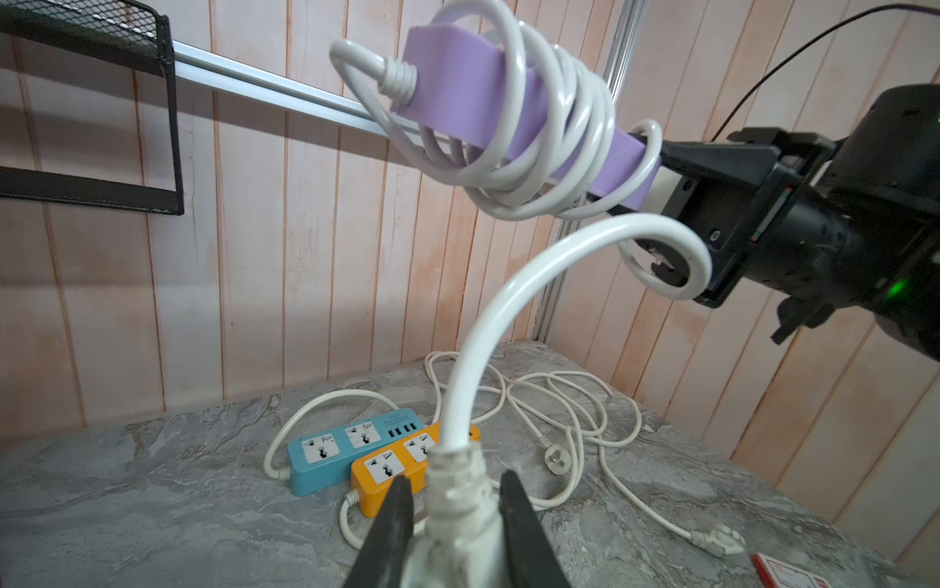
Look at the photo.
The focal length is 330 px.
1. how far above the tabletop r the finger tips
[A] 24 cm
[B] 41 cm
A
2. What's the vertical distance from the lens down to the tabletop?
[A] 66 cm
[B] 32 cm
B
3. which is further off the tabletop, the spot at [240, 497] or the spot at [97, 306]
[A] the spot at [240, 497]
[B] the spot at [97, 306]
B
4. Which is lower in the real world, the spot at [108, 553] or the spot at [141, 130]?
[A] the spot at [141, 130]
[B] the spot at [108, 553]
B
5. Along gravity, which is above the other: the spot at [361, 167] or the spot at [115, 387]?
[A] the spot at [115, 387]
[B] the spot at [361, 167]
B
